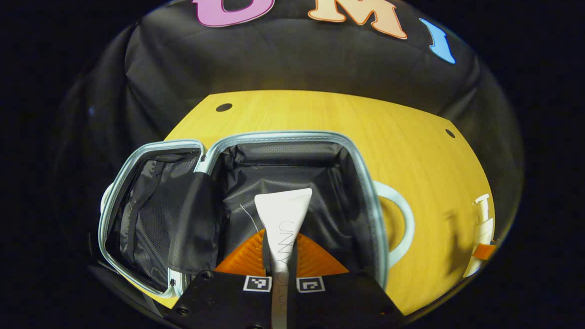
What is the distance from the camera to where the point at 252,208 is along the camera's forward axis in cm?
22.4

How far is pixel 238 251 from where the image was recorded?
0.094 meters

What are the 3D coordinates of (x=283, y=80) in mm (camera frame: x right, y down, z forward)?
(-28, -335, 486)

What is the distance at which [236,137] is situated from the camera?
9.48 inches

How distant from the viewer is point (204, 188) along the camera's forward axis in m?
0.185

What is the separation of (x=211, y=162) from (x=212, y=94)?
504 mm

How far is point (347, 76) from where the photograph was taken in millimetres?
444

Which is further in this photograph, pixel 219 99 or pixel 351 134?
pixel 219 99

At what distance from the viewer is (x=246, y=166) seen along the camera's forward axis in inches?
10.66

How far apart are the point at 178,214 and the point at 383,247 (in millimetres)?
243

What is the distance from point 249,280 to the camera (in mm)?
58

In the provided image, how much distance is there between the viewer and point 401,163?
0.977 feet

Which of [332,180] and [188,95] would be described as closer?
[332,180]

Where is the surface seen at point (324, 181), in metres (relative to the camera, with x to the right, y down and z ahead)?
(0.052, 0.031, 0.253)

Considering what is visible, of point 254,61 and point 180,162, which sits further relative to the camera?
point 254,61

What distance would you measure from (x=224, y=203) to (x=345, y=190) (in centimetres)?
18.4

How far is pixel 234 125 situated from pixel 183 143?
16.9 cm

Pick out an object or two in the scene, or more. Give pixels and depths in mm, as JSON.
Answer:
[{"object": "tube", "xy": [283, 211], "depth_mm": 131}, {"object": "open case", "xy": [289, 171], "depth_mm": 262}, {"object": "wooden table", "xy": [314, 117], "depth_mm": 411}]
